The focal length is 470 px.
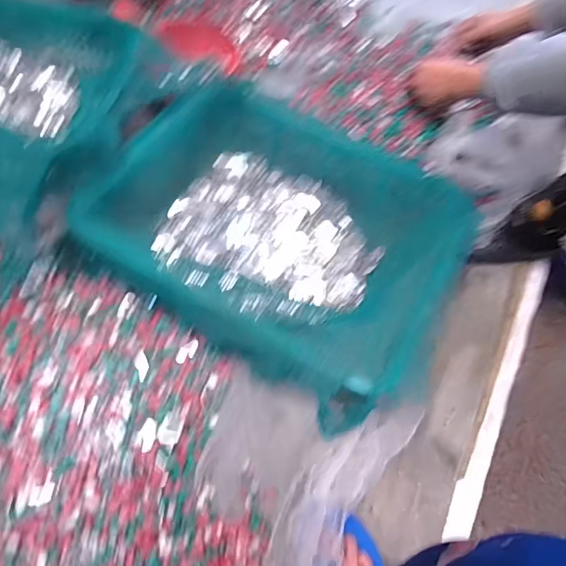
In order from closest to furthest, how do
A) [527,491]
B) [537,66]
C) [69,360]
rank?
[69,360], [537,66], [527,491]

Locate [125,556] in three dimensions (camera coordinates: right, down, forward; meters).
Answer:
(-0.178, 0.309, 0.516)

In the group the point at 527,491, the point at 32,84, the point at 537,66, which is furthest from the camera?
the point at 32,84

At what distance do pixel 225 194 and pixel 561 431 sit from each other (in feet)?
2.334

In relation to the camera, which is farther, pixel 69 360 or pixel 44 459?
pixel 69 360

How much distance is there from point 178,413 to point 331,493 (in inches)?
8.54

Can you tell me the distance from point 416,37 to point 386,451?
3.041 ft

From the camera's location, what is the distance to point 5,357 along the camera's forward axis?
59.6 centimetres

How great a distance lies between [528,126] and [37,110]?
89.8 centimetres

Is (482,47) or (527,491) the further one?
(482,47)

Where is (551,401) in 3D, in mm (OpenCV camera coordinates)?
(479, 212, 847)

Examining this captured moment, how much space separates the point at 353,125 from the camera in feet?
2.793

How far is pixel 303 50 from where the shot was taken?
1022mm

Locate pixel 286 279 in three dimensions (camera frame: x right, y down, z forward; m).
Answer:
(0.005, -0.004, 0.702)

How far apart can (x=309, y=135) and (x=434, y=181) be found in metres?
0.244

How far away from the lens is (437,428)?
2.149 ft

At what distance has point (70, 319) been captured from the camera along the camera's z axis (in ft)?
2.052

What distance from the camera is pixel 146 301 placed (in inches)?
26.17

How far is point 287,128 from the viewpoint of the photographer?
2.681 feet

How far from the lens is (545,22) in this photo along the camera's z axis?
2.644 feet

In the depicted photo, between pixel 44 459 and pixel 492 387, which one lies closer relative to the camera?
pixel 44 459

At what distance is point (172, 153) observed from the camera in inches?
29.28

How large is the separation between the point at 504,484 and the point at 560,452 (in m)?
0.126
